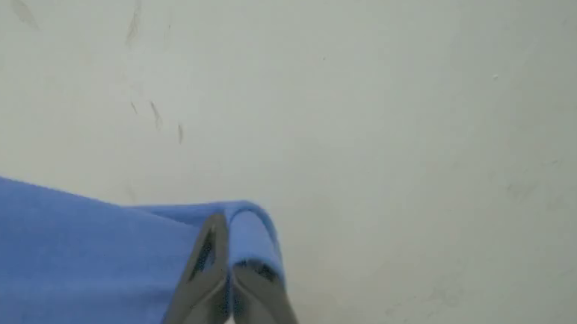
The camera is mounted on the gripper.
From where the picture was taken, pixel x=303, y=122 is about 24.2 centimetres away.
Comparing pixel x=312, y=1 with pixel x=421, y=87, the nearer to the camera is pixel x=312, y=1.
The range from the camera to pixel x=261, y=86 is 22.5 centimetres.
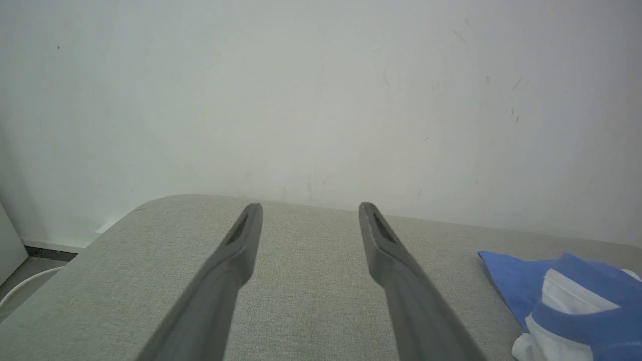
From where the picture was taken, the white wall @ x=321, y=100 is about 49.9 centimetres away.
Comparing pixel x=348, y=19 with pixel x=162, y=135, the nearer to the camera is pixel x=348, y=19.
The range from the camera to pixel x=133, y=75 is 48.0 centimetres.
